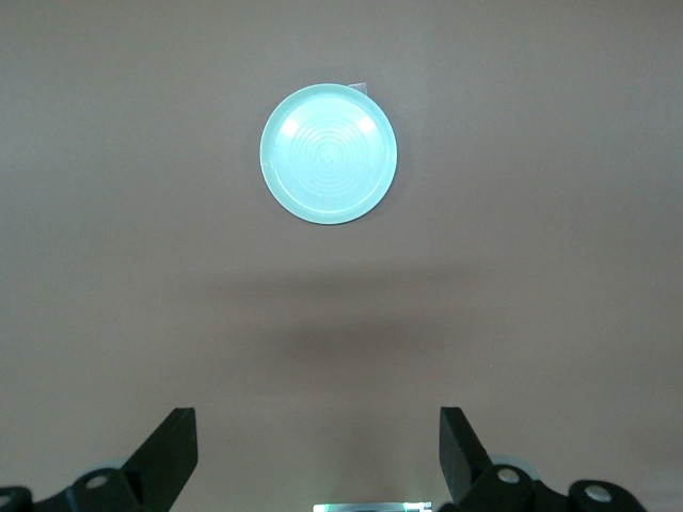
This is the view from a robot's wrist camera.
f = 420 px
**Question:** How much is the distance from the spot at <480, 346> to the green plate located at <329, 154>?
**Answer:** roughly 35.9 cm

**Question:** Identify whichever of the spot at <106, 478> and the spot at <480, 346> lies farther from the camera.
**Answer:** the spot at <480, 346>

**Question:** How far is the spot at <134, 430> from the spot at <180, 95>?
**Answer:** roughly 51.4 cm

